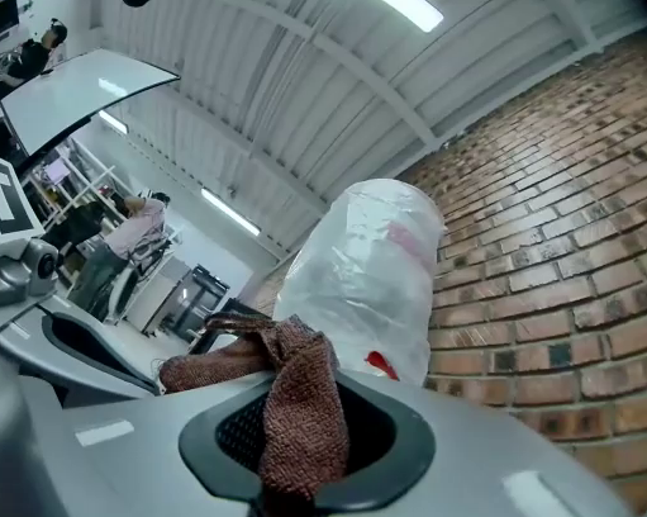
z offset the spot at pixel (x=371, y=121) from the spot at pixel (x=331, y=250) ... 1.332 metres.
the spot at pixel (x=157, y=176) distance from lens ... 2.982 metres.
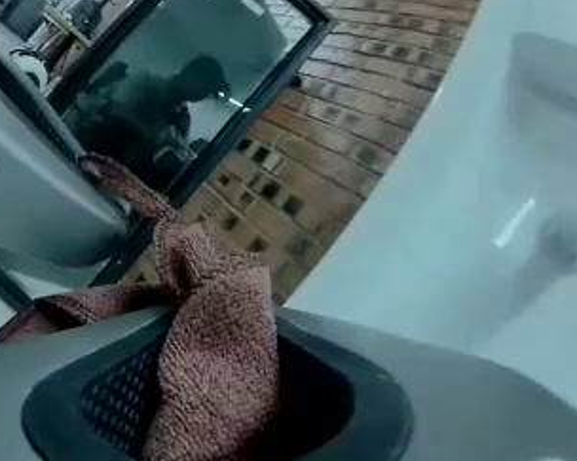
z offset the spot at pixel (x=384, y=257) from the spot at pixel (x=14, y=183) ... 0.076 metres.
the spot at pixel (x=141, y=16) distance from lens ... 0.439 metres.
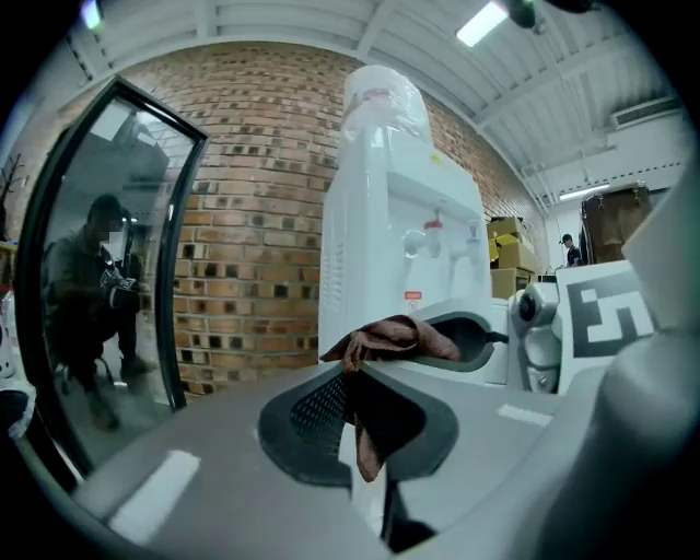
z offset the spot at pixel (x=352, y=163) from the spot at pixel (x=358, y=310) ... 0.042 metres.
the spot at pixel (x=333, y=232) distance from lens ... 0.327 metres.
